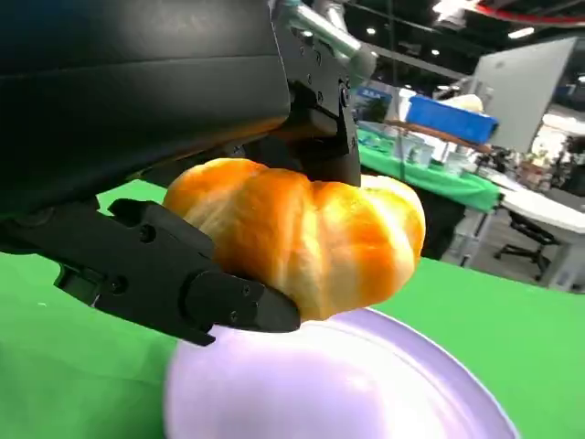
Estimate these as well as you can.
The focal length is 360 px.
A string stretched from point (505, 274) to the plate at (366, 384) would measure 2.959 meters.
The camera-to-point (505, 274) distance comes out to 2.743 meters.
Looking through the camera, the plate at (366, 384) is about 0.240 meters away.
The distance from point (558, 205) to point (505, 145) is 0.323 meters.
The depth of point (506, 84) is 1.317 meters.
